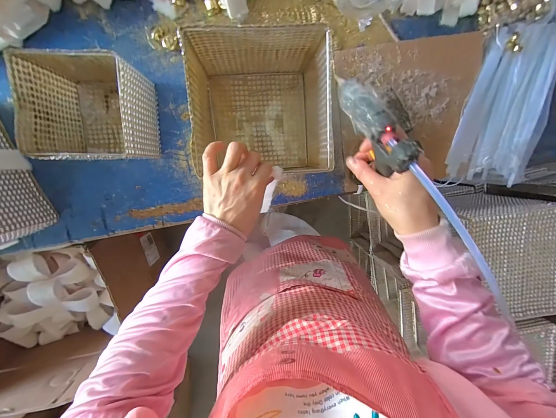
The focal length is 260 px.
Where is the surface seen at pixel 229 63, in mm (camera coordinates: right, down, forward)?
(-93, -280, 496)

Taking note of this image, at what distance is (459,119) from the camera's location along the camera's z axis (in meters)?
0.602

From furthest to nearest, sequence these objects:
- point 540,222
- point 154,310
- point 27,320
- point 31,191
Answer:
point 27,320
point 540,222
point 31,191
point 154,310

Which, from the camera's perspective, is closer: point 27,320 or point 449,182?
point 449,182

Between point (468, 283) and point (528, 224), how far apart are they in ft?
1.626

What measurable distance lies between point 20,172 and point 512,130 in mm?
1105

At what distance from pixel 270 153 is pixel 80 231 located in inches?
18.42

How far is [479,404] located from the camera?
8.53 inches

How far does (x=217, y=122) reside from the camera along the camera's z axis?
1.831 ft

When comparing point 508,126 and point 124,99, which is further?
point 508,126

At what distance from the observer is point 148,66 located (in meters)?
0.548

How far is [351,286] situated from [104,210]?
0.567 metres

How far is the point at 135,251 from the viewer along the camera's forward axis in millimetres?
1001

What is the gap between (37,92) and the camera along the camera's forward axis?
44.8 centimetres

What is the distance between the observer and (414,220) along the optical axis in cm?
27.5

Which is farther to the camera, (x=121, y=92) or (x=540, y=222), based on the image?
(x=540, y=222)

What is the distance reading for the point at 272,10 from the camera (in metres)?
0.551

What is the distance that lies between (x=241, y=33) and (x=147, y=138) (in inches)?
10.48

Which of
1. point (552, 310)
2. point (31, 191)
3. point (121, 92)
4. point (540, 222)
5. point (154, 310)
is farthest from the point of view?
point (552, 310)

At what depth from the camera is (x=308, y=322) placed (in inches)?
13.20

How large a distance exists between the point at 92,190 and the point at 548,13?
3.528ft

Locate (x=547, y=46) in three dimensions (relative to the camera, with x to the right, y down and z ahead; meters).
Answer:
(0.610, -0.368, 0.580)

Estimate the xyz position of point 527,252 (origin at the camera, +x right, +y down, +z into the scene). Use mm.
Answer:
(599, 103, 616)
